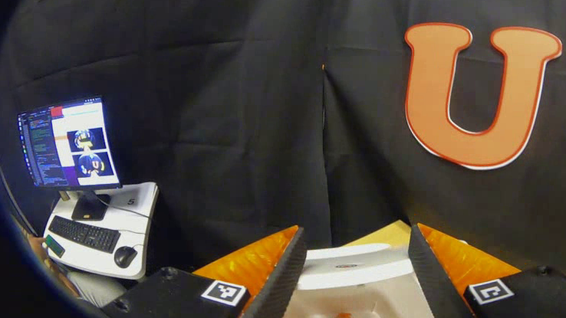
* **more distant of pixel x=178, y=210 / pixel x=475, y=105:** Pixel x=178, y=210
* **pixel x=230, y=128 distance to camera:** 73.3 centimeters
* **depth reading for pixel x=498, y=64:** 24.9 centimeters
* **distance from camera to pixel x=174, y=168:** 82.5 centimeters
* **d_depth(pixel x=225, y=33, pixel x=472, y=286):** 53.4 centimeters
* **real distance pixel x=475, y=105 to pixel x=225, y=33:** 64.5 centimeters
